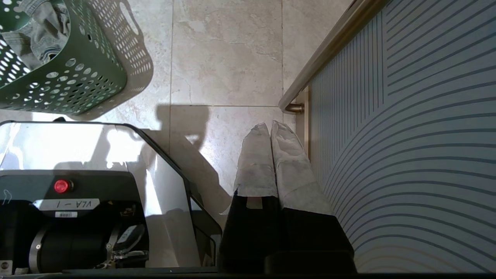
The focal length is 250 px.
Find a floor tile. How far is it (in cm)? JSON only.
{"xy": [228, 30], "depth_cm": 74.2}
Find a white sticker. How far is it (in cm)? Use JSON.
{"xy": [66, 204], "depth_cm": 46.2}
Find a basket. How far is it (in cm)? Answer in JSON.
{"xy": [62, 88], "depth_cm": 51.6}
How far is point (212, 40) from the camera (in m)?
0.739
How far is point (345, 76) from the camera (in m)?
0.423
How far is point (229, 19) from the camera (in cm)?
74.4
